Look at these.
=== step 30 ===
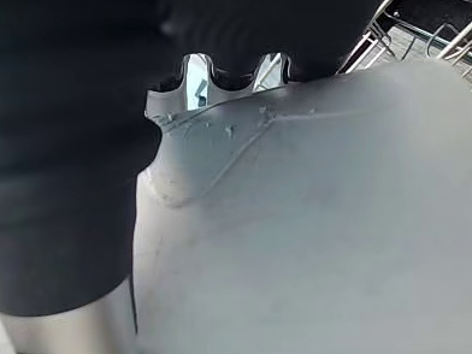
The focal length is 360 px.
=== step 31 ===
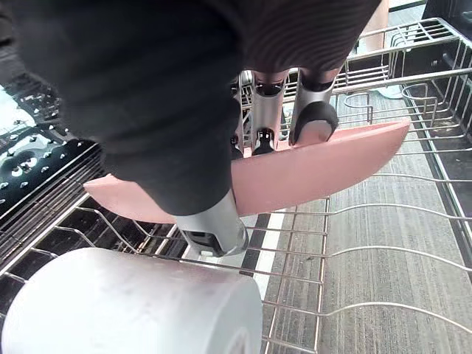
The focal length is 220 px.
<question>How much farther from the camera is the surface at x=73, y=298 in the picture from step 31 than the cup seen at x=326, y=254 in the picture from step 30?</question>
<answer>2.2 centimetres</answer>
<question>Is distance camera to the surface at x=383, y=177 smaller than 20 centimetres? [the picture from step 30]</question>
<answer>yes</answer>
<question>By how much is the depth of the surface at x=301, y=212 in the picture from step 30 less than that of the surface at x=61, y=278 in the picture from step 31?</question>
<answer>3.0 centimetres</answer>
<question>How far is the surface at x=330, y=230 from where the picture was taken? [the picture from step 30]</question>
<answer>7.8 centimetres</answer>
